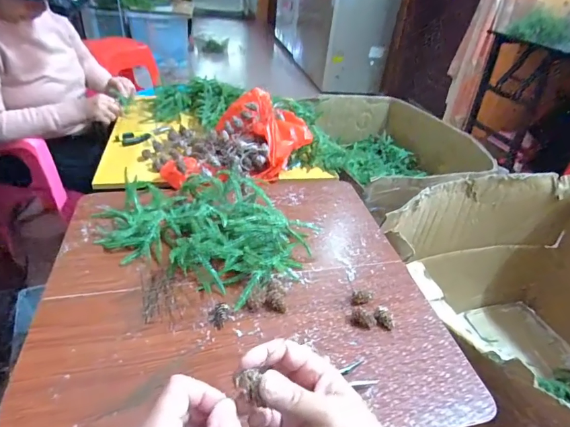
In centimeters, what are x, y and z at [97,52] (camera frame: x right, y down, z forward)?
(-91.3, -79.2, 190.8)

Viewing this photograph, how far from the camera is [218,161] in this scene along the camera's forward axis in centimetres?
84.8

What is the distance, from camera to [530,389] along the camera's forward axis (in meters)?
0.530

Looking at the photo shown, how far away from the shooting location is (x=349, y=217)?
2.574ft

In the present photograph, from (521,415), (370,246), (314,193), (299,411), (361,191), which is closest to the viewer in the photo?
(299,411)

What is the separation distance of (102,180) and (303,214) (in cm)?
48.8

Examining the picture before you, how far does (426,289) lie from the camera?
2.380 ft

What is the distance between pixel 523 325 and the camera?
1.208 meters

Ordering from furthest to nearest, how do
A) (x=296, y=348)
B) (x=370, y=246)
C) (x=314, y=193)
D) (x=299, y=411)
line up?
(x=314, y=193) > (x=370, y=246) > (x=296, y=348) > (x=299, y=411)

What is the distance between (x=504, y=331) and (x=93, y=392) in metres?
1.226

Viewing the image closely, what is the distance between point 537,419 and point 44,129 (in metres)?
1.214

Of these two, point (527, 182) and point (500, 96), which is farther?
point (500, 96)

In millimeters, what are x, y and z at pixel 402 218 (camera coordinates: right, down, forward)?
(273, 11, 881)

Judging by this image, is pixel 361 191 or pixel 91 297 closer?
pixel 91 297

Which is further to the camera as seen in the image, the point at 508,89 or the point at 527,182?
the point at 508,89

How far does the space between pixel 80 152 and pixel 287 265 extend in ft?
3.103

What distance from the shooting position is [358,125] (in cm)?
158.2

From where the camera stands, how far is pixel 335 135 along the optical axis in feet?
5.265

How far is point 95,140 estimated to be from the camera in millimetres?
1278

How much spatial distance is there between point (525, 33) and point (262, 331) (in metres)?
1.806

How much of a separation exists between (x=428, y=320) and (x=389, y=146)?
1.012 m

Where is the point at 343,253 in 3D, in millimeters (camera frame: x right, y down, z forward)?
(106, 72, 691)

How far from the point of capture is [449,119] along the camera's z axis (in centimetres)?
231.8
